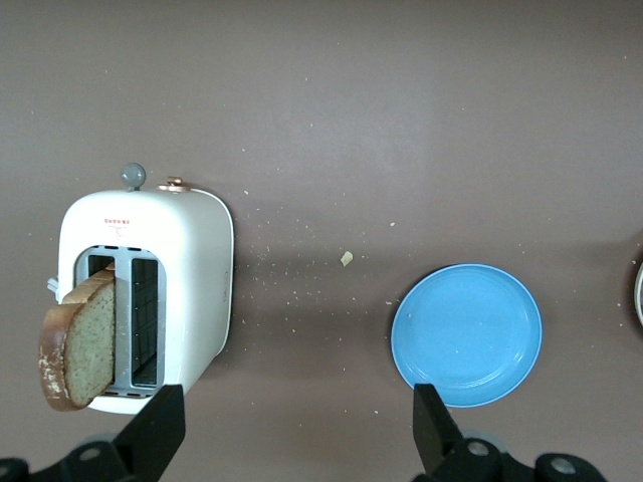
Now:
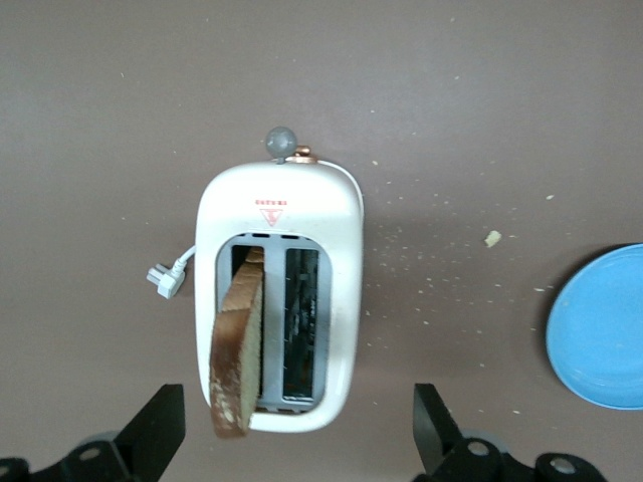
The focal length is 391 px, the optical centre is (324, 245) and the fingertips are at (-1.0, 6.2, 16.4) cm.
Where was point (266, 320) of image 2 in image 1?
[117, 317]
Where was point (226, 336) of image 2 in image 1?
[54, 323]
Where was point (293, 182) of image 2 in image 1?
[136, 206]
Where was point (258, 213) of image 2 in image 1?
[107, 229]
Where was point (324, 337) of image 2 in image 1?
[162, 333]
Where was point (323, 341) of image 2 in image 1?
[162, 336]
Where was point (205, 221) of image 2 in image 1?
[66, 235]
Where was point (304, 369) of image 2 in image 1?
[155, 361]
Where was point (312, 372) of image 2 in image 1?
[156, 362]
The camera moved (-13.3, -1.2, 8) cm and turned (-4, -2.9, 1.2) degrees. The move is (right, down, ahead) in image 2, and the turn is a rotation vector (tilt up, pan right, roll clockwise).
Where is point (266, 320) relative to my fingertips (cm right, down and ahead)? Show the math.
Same point in image 1: (117, 317)
Lens distortion: small
Corrected for the turn = (117, 317) rotated by (4, 2.9, -1.2) degrees = (145, 292)
Disparity in x = 145 - 266 = -121 px
Pixels from centre = 145 - 324 = -179 px
Depth = (focal length * move right - pixels from centre * move ahead) / disparity = (391 * (-13.3) - (-179) * 8) / (-121) = (-5200.3 - (-1432)) / (-121) = -3768.3 / (-121) = 31.1 cm
Right of the camera = (x - centre x) * depth / focal length = (266 - 324) * 31.1 / 391 = -4.6 cm
Down from the camera = (y - centre y) * depth / focal length = (320 - 245) * 31.1 / 391 = 6.0 cm
Offset = (right, down, depth) - fingertips = (-4.6, 6.0, 31.1) - (-1.0, 6.2, 16.4) = (-3.6, -0.2, 14.7) cm
Is that point where the fingertips would close? no
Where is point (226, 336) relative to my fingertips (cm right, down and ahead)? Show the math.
Same point in image 1: (54, 323)
Lens distortion: small
Corrected for the turn = (54, 323) rotated by (4, 2.9, -1.2) degrees = (86, 298)
Disparity in x = 86 - 226 = -140 px
Pixels from centre = 86 - 324 = -238 px
Depth = (focal length * move right - pixels from centre * move ahead) / disparity = (391 * (-13.3) - (-238) * 8) / (-140) = (-5200.3 - (-1904)) / (-140) = -3296.3 / (-140) = 23.5 cm
Right of the camera = (x - centre x) * depth / focal length = (226 - 324) * 23.5 / 391 = -5.9 cm
Down from the camera = (y - centre y) * depth / focal length = (336 - 245) * 23.5 / 391 = 5.5 cm
Offset = (right, down, depth) - fingertips = (-5.9, 5.5, 23.5) - (-1.0, 6.2, 16.4) = (-4.9, -0.7, 7.1) cm
Is that point where the fingertips would close? no
